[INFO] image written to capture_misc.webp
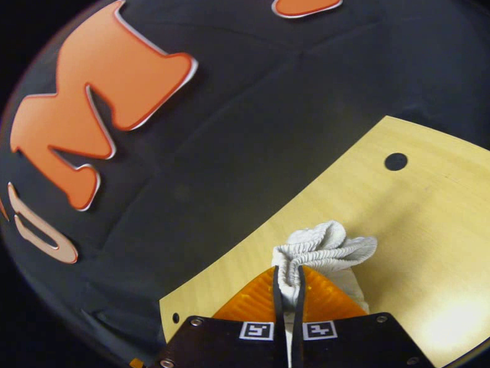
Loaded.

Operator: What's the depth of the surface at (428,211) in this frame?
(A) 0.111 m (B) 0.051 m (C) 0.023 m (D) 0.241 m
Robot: D
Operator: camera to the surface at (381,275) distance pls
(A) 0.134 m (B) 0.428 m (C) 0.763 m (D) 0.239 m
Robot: D
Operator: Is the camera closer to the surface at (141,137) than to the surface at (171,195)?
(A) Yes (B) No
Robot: A
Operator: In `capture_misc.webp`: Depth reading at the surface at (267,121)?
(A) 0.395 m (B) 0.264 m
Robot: A
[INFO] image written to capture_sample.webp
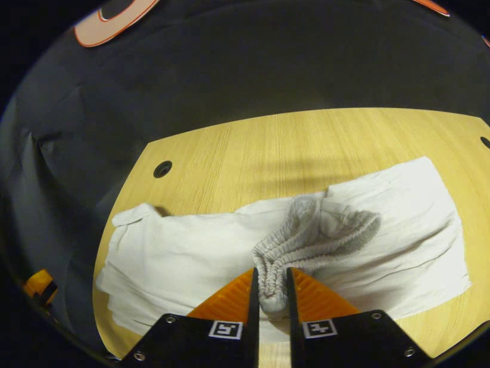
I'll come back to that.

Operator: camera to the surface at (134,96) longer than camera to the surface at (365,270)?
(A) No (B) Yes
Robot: B
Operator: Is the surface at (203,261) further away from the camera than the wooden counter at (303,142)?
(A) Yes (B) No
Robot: B
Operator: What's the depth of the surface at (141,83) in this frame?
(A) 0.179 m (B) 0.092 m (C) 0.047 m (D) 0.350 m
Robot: D
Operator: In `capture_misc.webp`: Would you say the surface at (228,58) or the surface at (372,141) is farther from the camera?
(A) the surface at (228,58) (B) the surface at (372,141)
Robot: B
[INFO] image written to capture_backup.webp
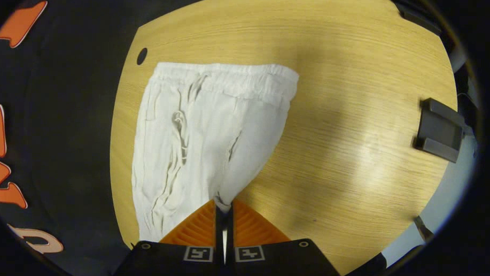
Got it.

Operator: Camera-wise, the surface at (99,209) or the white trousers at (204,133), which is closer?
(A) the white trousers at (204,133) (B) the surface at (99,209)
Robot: A
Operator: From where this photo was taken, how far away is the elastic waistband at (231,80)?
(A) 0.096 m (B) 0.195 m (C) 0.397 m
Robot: B
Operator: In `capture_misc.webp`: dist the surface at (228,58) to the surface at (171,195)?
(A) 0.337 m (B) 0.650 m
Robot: A
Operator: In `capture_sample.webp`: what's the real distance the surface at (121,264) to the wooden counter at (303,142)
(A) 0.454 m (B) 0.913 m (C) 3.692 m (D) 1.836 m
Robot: A
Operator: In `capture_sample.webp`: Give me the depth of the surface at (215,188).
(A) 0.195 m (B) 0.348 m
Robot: B
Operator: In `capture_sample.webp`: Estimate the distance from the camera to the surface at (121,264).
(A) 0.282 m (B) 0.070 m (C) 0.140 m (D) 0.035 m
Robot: A
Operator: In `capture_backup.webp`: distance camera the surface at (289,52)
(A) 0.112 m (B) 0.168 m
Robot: B
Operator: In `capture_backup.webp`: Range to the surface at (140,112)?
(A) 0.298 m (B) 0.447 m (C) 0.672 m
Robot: A
